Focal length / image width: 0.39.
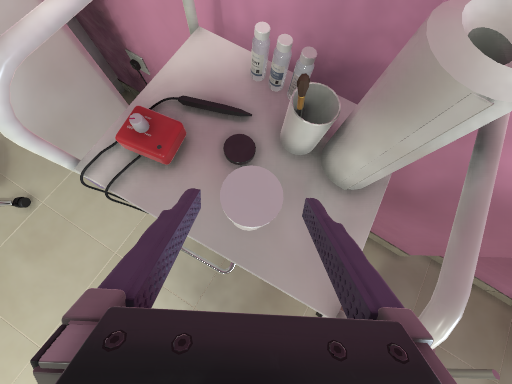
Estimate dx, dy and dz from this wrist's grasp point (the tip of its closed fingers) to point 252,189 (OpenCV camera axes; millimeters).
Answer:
(-2, -12, 90)

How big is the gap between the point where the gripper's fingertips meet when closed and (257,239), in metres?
0.179

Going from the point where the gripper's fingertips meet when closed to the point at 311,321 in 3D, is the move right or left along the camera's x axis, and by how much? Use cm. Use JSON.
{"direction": "right", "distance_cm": 1.7}

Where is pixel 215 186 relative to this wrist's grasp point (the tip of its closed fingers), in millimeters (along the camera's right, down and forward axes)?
(-65, -18, 184)

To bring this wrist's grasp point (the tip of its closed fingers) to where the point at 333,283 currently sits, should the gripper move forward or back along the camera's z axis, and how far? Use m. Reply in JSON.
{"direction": "back", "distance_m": 0.063}

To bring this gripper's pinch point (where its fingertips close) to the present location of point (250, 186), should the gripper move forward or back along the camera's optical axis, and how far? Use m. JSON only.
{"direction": "forward", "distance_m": 0.091}

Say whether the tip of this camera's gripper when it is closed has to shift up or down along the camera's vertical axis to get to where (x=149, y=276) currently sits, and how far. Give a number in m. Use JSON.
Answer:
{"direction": "down", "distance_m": 0.024}

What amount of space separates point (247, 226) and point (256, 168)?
7.3cm

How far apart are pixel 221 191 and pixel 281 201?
7.3 cm

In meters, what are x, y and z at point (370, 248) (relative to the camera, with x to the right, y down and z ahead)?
(0.596, 0.294, 1.106)

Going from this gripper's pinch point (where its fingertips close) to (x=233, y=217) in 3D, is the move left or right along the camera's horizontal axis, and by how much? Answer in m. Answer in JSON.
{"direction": "left", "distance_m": 0.024}

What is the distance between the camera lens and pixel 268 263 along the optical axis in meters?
0.326

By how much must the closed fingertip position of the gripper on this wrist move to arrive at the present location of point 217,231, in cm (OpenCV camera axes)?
(-5.8, 5.3, 16.5)

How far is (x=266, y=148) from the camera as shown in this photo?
37.7 cm

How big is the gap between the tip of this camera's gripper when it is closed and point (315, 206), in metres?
0.048

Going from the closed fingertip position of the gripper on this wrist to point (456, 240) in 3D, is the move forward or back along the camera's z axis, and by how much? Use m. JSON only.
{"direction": "forward", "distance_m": 0.028}

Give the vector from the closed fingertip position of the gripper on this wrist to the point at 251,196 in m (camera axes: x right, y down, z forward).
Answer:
(-0.003, -0.003, 0.087)

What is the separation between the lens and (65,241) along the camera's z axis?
1.014 m

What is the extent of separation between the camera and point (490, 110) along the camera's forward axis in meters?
0.161
